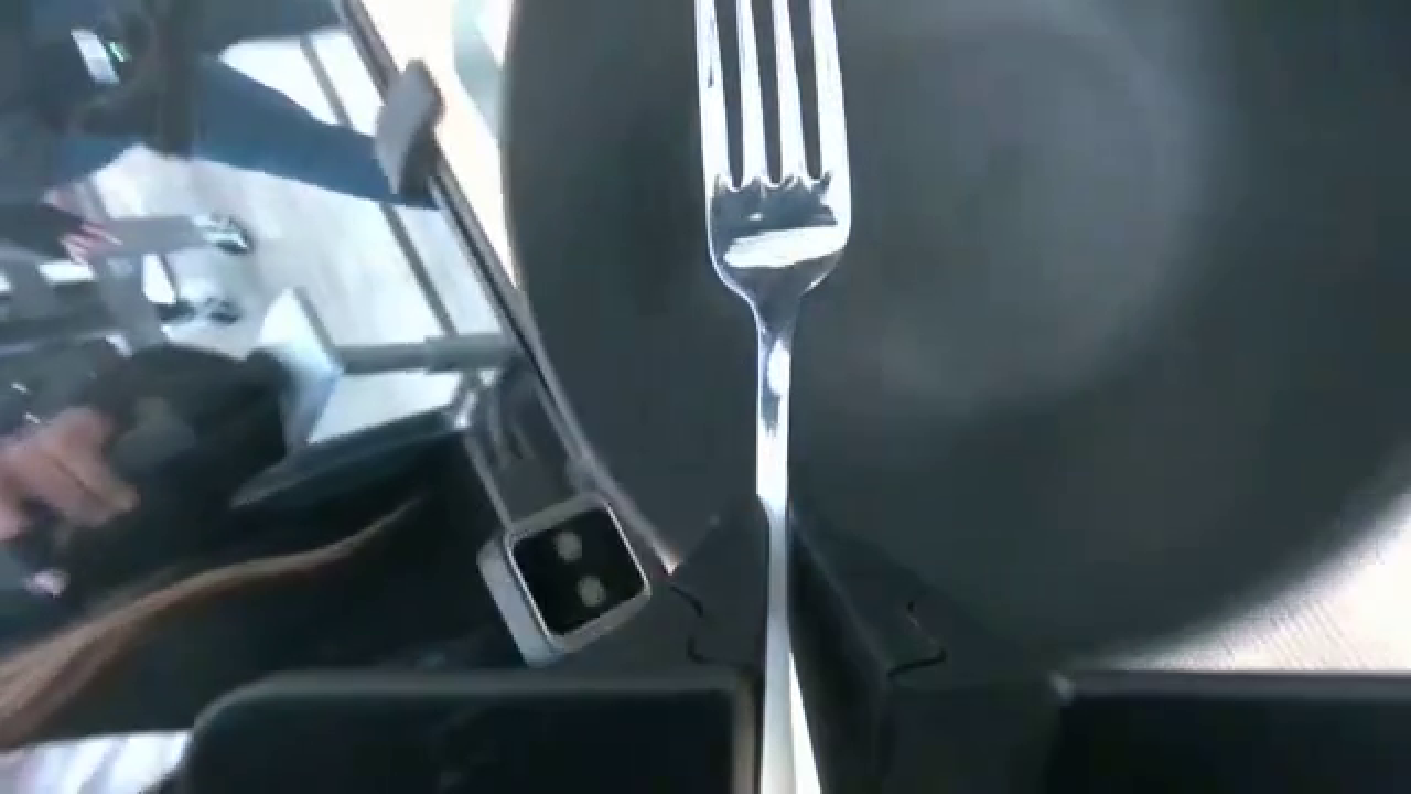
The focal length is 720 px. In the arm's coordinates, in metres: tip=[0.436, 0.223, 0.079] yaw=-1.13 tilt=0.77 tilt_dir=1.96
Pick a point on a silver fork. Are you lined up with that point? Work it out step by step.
Silver fork: at (772, 265)
Where the gripper would land if lowered vertically: (996, 406)
Error right in the picture ≈ -0.011 m
Error up in the picture ≈ 0.038 m
Picture right, in the arm's axes = (cos(yaw), sin(yaw)) = (cos(-1.13), sin(-1.13)) = (0.427, -0.904)
Picture up, in the arm's axes = (-sin(yaw), cos(yaw)) = (0.904, 0.427)
Move = error right × picture right + error up × picture up = -0.011 × (0.427, -0.904) + 0.038 × (0.904, 0.427) = (0.030, 0.026) m
Goal = tip + move = (0.436, 0.223) + (0.030, 0.026) = (0.466, 0.249) m
Length of the move = √(0.030² + 0.026²) = 0.040 m
Lined up (within 0.02 m)? 0.040 ≥ 0.02, so no
